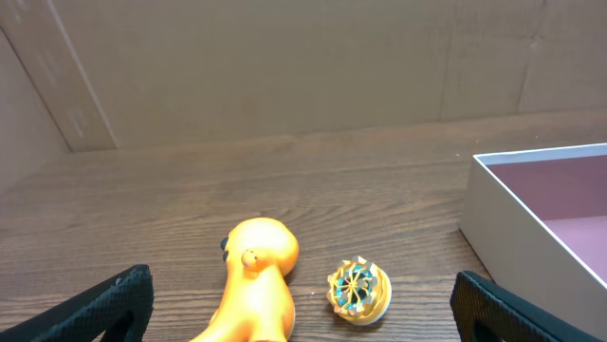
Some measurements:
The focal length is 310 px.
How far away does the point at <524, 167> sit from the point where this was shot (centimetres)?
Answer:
29.9 cm
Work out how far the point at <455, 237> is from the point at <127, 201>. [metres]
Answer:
0.448 m
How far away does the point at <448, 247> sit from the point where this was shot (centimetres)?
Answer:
31.7 cm
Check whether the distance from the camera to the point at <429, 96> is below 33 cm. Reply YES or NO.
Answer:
NO
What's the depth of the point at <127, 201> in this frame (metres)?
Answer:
0.459 m
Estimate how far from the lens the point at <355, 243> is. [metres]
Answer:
0.336 m
